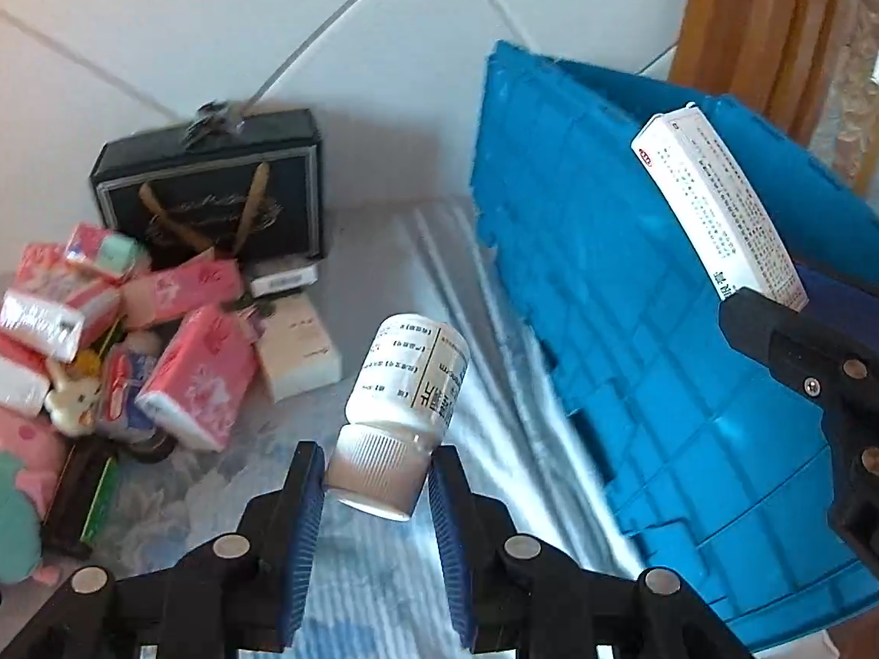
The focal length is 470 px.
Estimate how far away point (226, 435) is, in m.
0.414
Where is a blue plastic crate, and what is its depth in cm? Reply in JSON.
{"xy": [712, 461], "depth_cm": 21.3}
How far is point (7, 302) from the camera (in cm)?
33.0
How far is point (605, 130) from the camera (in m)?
0.289
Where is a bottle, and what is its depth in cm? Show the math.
Position in the image: (401, 405)
Edges: (360, 509), (434, 320)
Apparent size = sqrt((434 - 360)^2 + (509 - 320)^2) = 203 px
Real size ≈ 5.2 cm
Depth = focal length * real size / apparent size = 470 * 5.2 / 203 = 12.0 cm
